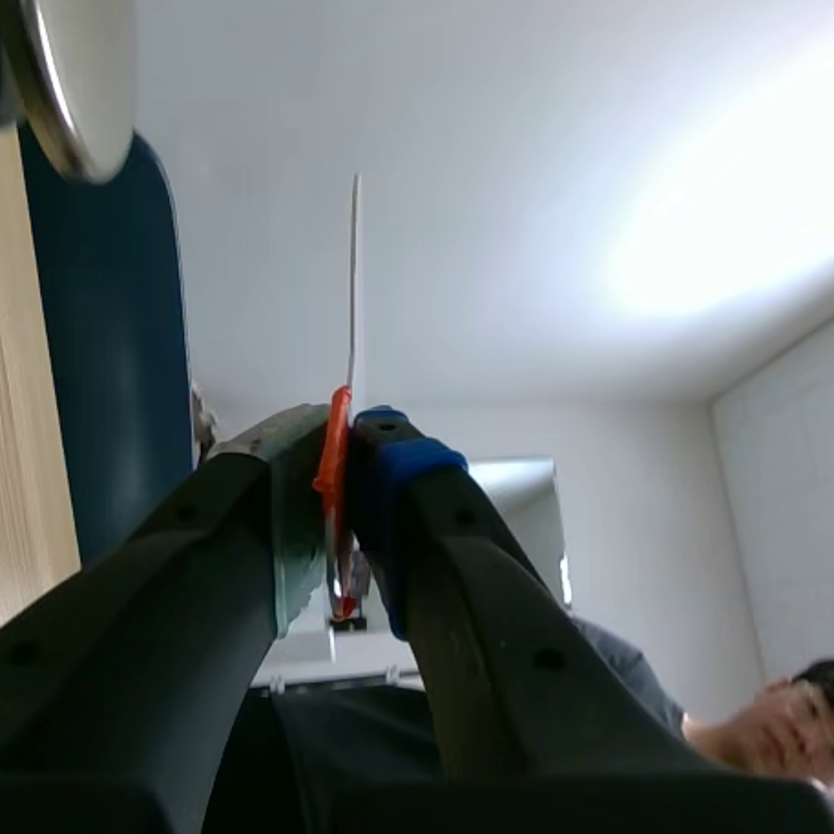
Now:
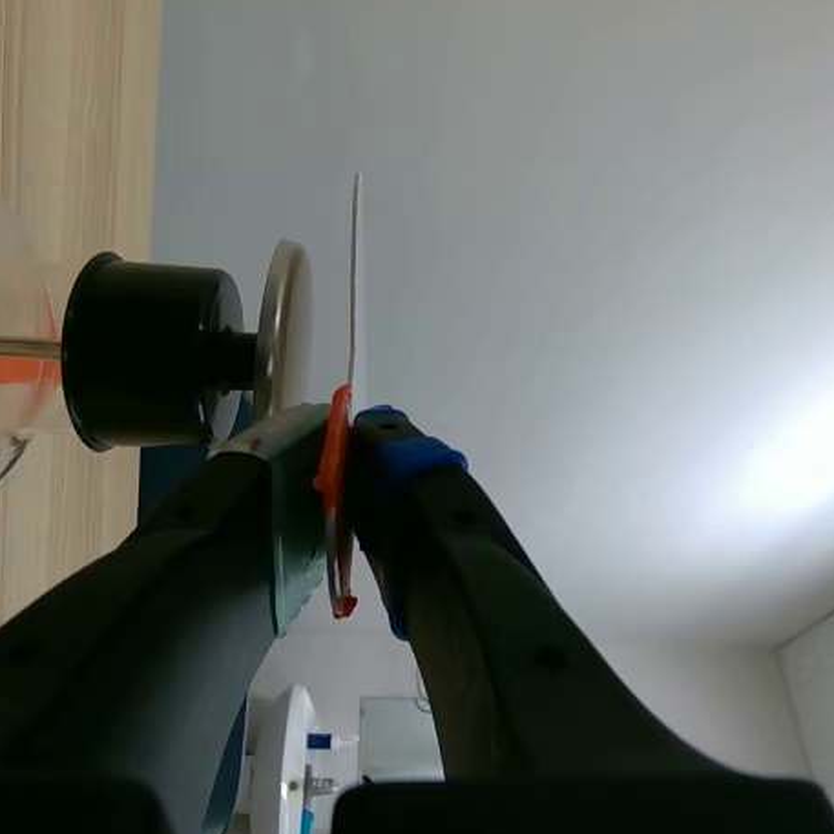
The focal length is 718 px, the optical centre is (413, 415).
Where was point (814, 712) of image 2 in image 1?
[738, 457]
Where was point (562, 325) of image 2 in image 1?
[505, 71]
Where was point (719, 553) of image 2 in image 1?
[661, 315]
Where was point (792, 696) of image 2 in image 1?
[719, 444]
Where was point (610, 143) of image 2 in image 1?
out of view
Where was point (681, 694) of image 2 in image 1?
[619, 449]
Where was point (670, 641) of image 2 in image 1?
[610, 402]
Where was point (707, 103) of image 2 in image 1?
out of view
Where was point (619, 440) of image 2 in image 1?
[565, 202]
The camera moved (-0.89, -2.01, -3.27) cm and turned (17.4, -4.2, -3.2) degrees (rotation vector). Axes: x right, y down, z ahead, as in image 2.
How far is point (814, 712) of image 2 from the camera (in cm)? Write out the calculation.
Same point in image 1: (738, 457)
Lens distortion: small
With the camera's turn undone = (738, 457) rotated by (-17.4, 4.2, 3.2) degrees = (821, 716)
Shift in x = 821 − 814 = 7 px, too small to triangulate
Estimated depth ≈ 254.8 cm
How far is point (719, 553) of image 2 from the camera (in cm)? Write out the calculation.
Same point in image 1: (661, 315)
Lens distortion: small
With the camera's turn undone = (661, 315) rotated by (-17.4, 4.2, 3.2) degrees = (723, 551)
Shift in x = 723 − 719 = 4 px, too small to triangulate
Estimated depth ≈ 214.3 cm
